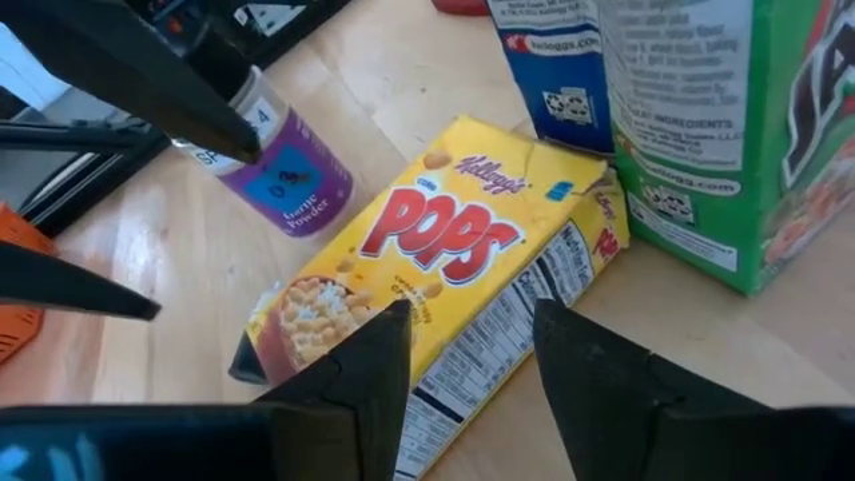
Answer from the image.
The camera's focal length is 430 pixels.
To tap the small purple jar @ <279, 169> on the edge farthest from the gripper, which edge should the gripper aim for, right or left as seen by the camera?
left

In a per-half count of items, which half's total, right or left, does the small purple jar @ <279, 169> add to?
left

